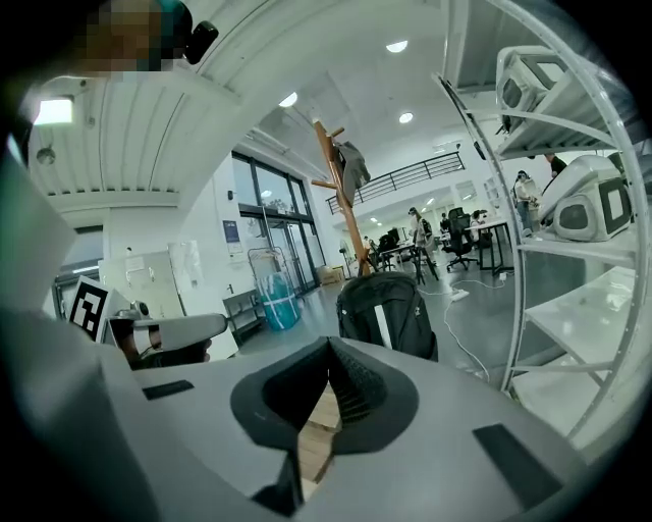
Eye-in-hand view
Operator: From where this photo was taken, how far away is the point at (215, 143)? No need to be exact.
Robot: About 1.2 m from the camera.
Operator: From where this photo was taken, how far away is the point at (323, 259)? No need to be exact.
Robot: About 6.2 m from the camera.
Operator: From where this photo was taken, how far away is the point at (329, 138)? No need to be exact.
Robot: About 0.5 m from the camera.
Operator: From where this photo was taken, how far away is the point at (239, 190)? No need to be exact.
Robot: About 3.4 m from the camera.
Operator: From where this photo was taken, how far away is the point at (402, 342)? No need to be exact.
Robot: About 0.4 m from the camera.
